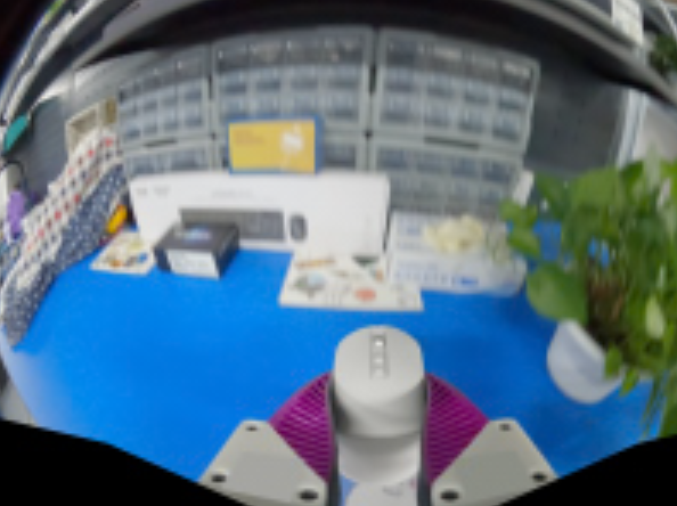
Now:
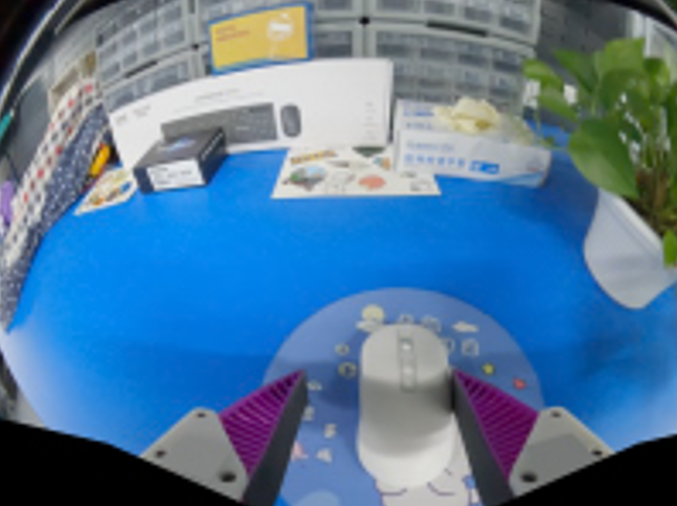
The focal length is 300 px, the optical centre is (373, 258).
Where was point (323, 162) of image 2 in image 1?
[324, 270]
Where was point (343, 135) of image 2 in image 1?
[343, 243]
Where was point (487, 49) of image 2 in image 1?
[478, 163]
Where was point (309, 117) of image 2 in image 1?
[314, 227]
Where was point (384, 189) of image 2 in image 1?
[375, 302]
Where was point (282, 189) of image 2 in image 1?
[287, 294]
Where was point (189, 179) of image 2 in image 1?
[205, 271]
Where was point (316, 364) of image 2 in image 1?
hidden
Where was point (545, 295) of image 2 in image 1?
[504, 398]
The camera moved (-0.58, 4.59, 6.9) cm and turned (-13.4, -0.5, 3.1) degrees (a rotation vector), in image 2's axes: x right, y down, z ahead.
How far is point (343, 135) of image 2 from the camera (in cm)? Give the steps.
Match in image 1: (343, 243)
Lens distortion: too large to triangulate
Estimated depth ≈ 42.2 cm
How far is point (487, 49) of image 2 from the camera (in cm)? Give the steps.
Match in image 1: (478, 163)
Lens distortion: too large to triangulate
Estimated depth ≈ 36.4 cm
